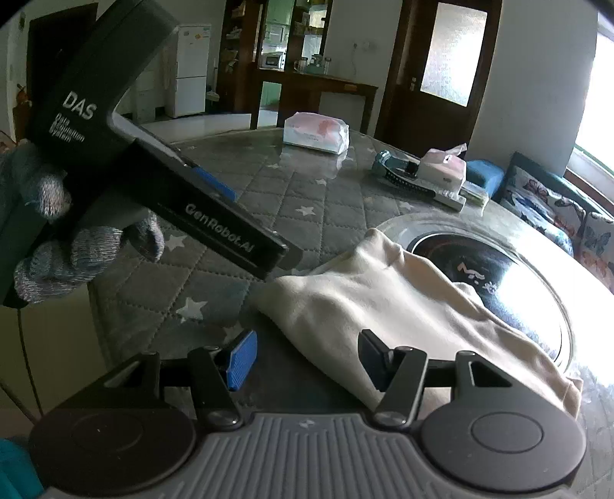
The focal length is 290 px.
The straight-line distance between point [357, 63] and the garment @ [384, 319] is two hundred eighty-three centimetres.
The real-world distance between point [375, 311] and the dark side table @ [319, 92] is approximately two hundred forty-seven centimetres.
Of point [528, 139] and the dark side table @ [319, 92], the more remote from the camera is the dark side table @ [319, 92].
